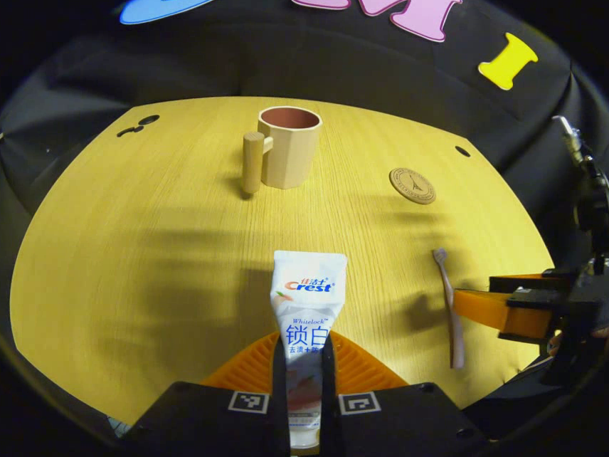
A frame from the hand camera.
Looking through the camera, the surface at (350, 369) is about 93 mm away.
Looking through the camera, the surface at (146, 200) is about 269 mm away.
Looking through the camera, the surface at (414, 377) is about 181 mm away.
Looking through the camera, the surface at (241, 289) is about 222 mm away.
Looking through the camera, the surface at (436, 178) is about 436 mm away.
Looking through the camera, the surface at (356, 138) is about 475 mm away.
